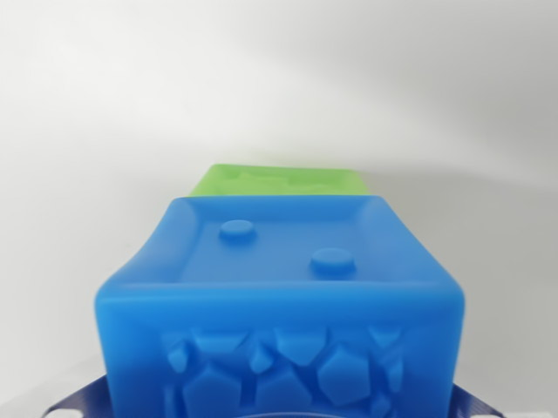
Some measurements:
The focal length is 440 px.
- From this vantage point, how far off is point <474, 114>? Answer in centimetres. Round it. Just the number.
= 16
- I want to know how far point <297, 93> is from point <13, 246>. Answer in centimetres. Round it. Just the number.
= 12
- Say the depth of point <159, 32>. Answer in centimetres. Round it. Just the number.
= 15
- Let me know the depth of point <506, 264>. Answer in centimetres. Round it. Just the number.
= 17
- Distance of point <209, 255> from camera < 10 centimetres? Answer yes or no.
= yes
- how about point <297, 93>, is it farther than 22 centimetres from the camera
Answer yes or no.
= no
